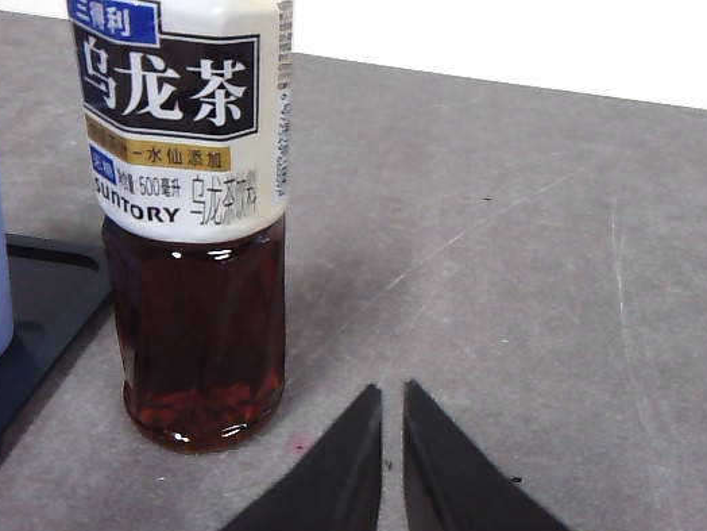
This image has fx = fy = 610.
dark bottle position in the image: x=190, y=206
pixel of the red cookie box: Can't see any red cookie box.
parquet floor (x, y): No parquet floor in view.
